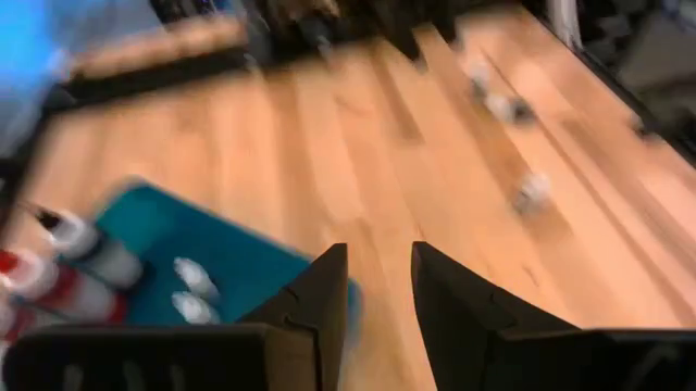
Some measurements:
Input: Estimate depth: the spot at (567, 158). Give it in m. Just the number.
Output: 0.366
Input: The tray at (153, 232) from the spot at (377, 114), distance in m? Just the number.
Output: 0.286
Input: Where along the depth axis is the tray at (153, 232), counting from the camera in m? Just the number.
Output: 0.363
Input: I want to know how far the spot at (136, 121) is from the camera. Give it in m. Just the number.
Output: 0.489
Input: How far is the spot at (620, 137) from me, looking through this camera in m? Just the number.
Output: 0.373
